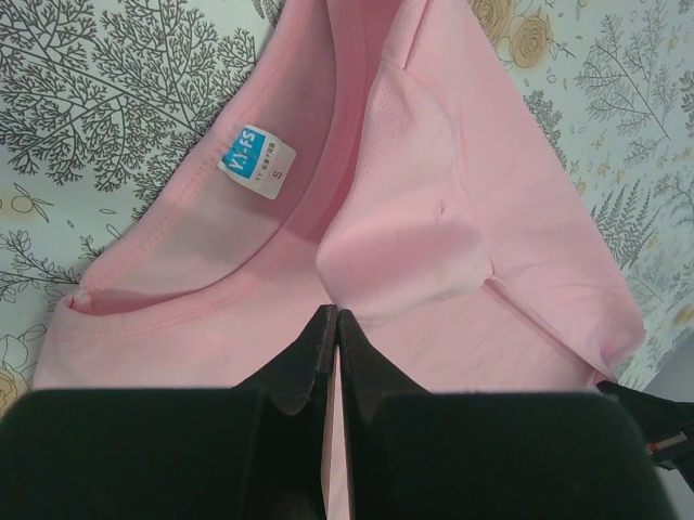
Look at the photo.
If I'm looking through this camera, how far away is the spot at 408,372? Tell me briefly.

Around 33.4 centimetres.

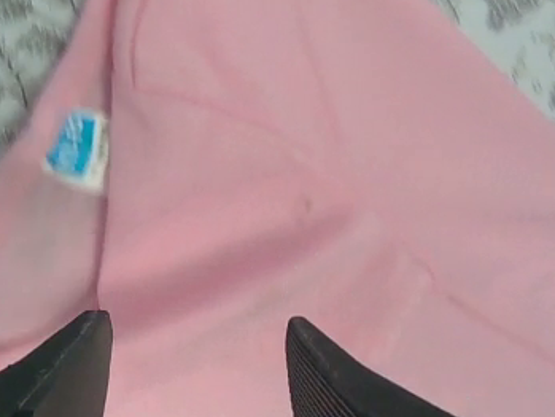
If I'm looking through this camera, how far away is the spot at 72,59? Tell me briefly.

Around 19.5 centimetres.

